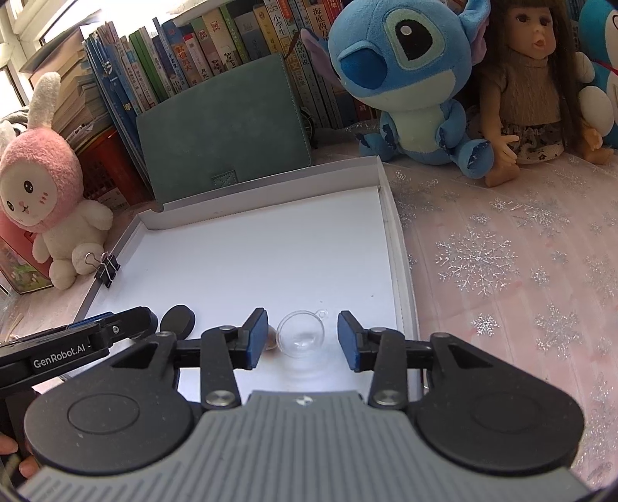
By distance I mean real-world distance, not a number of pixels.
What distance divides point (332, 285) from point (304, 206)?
0.100 meters

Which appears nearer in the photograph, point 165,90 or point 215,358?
point 215,358

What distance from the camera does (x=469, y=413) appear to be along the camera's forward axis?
46 millimetres

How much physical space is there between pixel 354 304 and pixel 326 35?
0.315 metres

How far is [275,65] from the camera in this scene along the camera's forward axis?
28.2cm

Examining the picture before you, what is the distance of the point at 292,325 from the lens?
0.190 metres

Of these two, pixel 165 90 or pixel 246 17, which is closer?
pixel 246 17

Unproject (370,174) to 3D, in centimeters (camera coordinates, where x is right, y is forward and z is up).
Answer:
(6.1, 25.9, 6.7)

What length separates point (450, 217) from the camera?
0.713 ft

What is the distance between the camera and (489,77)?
0.210 metres

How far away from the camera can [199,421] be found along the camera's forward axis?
0.164 ft

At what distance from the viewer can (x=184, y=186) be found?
13.15 inches

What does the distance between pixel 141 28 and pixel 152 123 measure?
14.6cm

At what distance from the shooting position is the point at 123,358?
0.223 feet

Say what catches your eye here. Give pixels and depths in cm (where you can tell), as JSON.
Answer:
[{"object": "doll", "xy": [537, 81]}, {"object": "black disc", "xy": [179, 321], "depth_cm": 20.9}, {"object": "pink snowflake cloth", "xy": [522, 270], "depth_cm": 16.3}, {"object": "clear plastic half-sphere", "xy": [302, 335]}]

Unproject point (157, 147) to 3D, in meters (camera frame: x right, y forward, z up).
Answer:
(-0.193, 0.324, 0.128)

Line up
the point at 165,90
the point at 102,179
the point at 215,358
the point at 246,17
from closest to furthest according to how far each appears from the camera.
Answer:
the point at 215,358, the point at 246,17, the point at 165,90, the point at 102,179

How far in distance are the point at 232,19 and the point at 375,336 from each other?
0.392 meters
